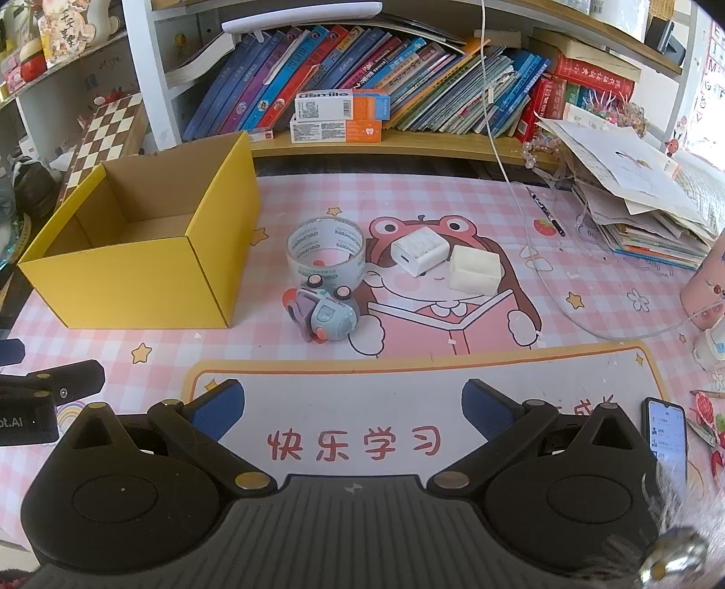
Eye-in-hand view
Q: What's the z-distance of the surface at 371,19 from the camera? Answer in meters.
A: approx. 0.394 meters
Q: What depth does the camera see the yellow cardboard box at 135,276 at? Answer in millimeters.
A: approx. 255 millimeters
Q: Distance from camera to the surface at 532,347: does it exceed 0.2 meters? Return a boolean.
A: true
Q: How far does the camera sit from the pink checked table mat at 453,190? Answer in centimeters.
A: approx. 48.0 centimeters
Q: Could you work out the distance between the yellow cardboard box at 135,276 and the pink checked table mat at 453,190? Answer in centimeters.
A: approx. 43.9 centimeters
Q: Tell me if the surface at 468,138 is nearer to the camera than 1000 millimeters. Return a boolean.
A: true
